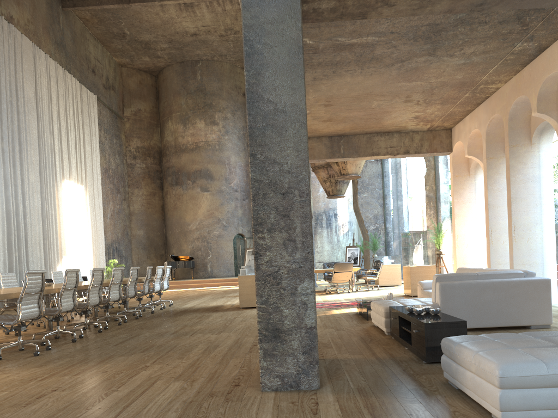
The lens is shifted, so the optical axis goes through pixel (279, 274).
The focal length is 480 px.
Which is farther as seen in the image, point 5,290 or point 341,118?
point 341,118

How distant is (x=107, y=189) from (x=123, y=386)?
785 inches

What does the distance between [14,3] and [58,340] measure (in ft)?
45.0

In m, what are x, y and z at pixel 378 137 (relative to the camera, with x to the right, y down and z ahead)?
(2.31, -3.16, 11.12)

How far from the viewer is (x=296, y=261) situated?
140 inches

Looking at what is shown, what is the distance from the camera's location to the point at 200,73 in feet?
80.6

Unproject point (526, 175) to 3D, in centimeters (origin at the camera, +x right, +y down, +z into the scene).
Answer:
(427, -169, 825)

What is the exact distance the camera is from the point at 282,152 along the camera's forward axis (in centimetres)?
355

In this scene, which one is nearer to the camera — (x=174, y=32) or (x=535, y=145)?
(x=535, y=145)

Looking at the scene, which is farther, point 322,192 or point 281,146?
point 322,192

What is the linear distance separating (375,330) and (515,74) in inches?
196

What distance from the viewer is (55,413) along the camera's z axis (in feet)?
10.8

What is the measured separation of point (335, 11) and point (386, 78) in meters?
3.59

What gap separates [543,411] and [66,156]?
735 inches

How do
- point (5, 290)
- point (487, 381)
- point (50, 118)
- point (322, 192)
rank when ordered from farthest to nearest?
point (322, 192), point (50, 118), point (5, 290), point (487, 381)

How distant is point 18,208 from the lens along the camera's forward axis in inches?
571

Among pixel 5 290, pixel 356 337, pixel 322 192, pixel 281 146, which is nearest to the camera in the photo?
pixel 281 146

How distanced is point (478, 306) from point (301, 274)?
3.23 meters

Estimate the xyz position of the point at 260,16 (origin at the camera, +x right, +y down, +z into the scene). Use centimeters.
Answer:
(-13, -190, 353)

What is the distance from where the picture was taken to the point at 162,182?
26.6 m

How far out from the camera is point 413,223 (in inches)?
1208

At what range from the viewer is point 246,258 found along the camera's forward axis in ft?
171

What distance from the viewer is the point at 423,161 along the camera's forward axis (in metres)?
40.6
